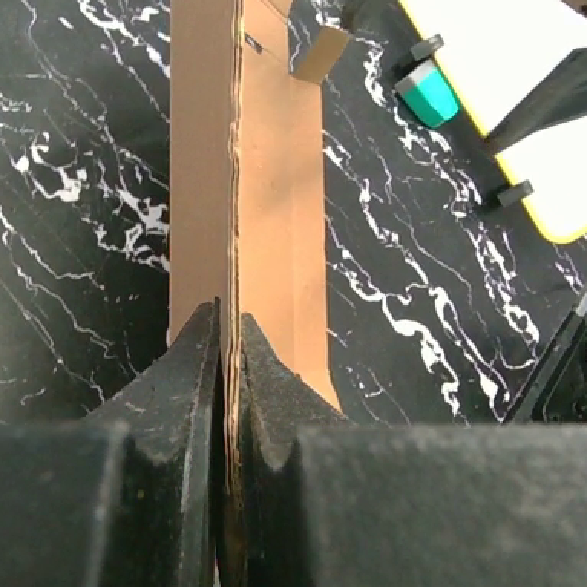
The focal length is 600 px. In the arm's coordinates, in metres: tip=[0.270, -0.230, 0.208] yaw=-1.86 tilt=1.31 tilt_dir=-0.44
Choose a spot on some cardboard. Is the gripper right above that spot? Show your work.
Cardboard: pixel (233, 207)
Going straight down, the gripper lands at: (49, 416)
Gap right in the picture ≈ -0.016 m (as if seen from straight overhead; perspective puts the point's pixel right of the landing spot)
Gap up in the picture ≈ 0.014 m
Picture right, in the arm's axes = (cos(yaw), sin(yaw)) = (cos(-1.86), sin(-1.86)) = (-0.285, -0.958)
Picture up, in the arm's axes = (-sin(yaw), cos(yaw)) = (0.958, -0.285)
Move = gap right × picture right + gap up × picture up = -0.016 × (-0.285, -0.958) + 0.014 × (0.958, -0.285) = (0.018, 0.011) m
Goal = tip + move = (0.270, -0.230) + (0.018, 0.011) = (0.288, -0.219) m
Distance to move = √(0.018² + 0.011²) = 0.021 m
Lined up (within 0.02 m)? 0.021 ≥ 0.02, so no
